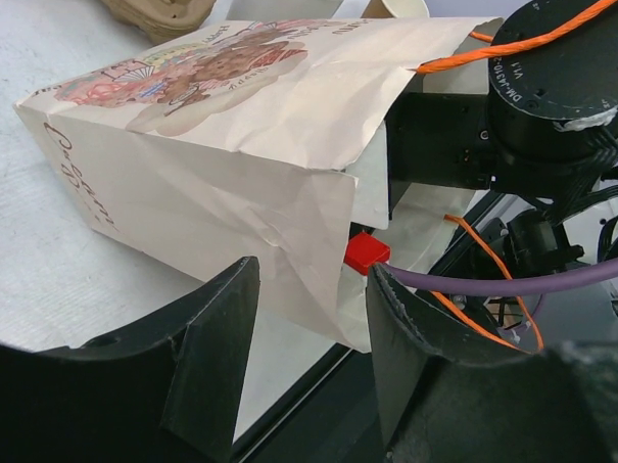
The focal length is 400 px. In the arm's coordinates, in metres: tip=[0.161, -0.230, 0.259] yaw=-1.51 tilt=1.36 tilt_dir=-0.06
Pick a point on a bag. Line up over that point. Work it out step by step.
Bag: at (230, 143)
Where the gripper would land: (176, 347)
Offset right in the picture ≈ -0.030 m (measured in the arm's xy plane; from this camera angle, the point appears right of the landing spot)
Offset up in the picture ≈ 0.060 m
Picture right, in the arm's axes = (cos(yaw), sin(yaw)) = (cos(-1.51), sin(-1.51)) = (0.061, -0.998)
Picture up, in the arm's axes = (-sin(yaw), cos(yaw)) = (0.998, 0.061)
Move = offset right · picture right + offset up · picture up = -0.030 · (0.061, -0.998) + 0.060 · (0.998, 0.061) = (0.058, 0.034) m
Target = tip + move = (0.161, -0.230) + (0.058, 0.034) = (0.219, -0.196) m
Length of the move = √(0.058² + 0.034²) = 0.067 m
Lined up to begin with (within 0.02 m)? 0.067 ≥ 0.02, so no
